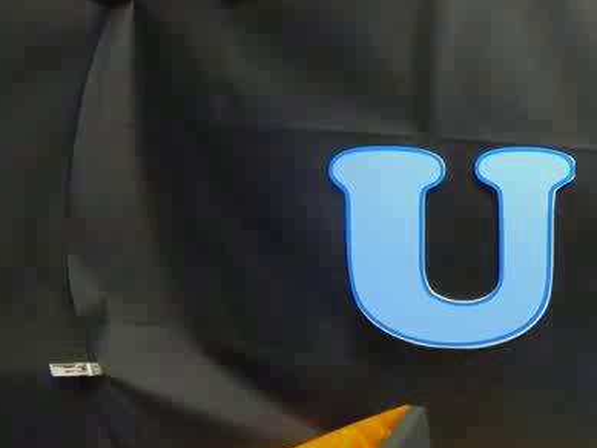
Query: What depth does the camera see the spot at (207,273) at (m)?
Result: 0.833 m
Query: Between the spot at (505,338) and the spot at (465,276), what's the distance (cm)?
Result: 11.4 cm
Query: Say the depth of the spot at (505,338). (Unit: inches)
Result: 24.8 in
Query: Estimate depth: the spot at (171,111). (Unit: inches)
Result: 32.6 in
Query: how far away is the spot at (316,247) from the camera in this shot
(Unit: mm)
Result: 732 mm
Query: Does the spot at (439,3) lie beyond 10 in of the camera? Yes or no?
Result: yes
